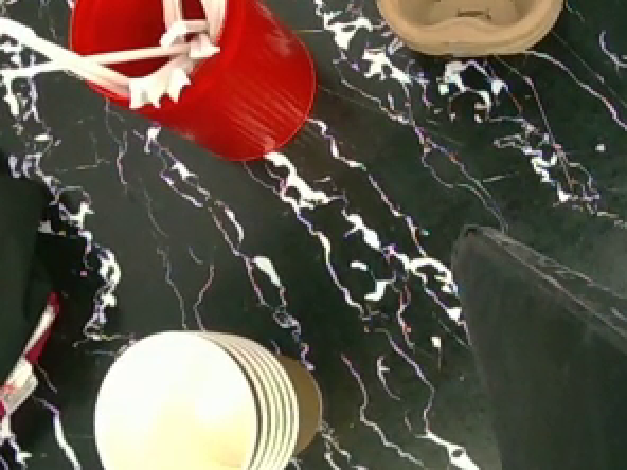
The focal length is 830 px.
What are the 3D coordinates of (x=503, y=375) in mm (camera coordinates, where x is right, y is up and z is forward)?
(28, -21, 132)

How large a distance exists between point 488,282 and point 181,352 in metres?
0.312

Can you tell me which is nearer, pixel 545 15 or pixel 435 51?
pixel 545 15

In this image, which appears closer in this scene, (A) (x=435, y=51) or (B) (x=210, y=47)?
(B) (x=210, y=47)

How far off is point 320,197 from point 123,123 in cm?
17.3

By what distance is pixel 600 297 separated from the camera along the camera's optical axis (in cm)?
11.1

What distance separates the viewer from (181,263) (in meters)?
0.597

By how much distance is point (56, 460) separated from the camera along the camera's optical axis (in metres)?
0.607

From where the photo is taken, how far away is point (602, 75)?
0.524 meters

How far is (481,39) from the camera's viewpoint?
482 mm

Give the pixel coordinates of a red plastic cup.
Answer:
[210,56]

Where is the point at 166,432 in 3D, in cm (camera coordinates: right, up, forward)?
(-7.9, -10.4, 44.5)

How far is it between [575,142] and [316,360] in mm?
214

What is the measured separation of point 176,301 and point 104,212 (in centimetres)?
9.3

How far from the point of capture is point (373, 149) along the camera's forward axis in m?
0.564

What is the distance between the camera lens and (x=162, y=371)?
1.426 feet

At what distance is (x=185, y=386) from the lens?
43.8 centimetres

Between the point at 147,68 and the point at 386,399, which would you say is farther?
the point at 386,399
